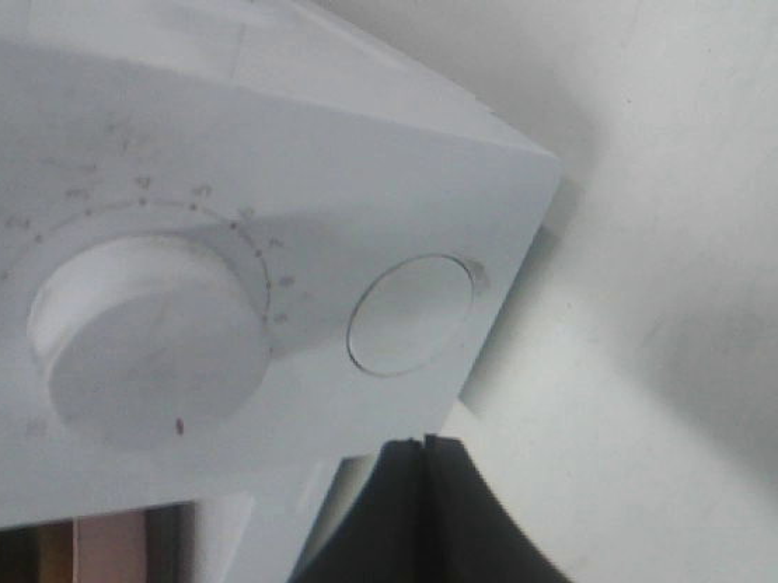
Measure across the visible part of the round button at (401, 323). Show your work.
Actual span ~ 3.4 cm
Edge pixels: (358, 367), (461, 264)
Span in the image = sqrt((461 - 358)**2 + (367 - 264)**2) = 146 px
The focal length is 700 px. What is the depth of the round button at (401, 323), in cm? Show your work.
Distance from the camera = focal length * actual span / span in the image = 700 * 3.4 / 146 = 16.3 cm
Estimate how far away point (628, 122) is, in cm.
16.9
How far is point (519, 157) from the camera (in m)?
0.153
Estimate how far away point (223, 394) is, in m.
0.126
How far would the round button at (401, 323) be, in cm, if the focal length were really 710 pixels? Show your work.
Distance from the camera = focal length * actual span / span in the image = 710 * 3.4 / 146 = 16.5 cm
